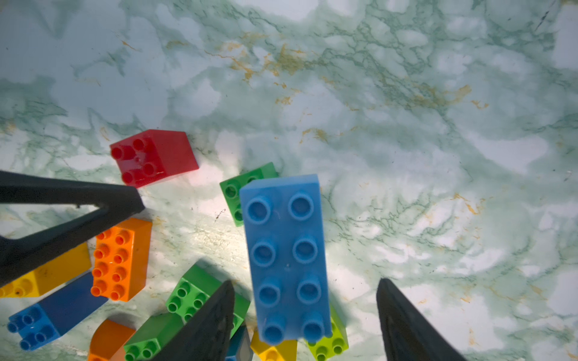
The red square brick at column 150, row 156 on the left side of the tool? True or false?
true

How far left or right of the fingertips is the blue oblong lego brick at column 284, row 256?
left by 7 millimetres

Where does the red square brick at column 150, row 156 lie vertically with respect to the gripper's line of approach, according to the wrist camera?
up by 38 millimetres

How much does the wrist need to advance for the fingertips to be even with the red square brick at column 150, row 156?
about 65 millimetres

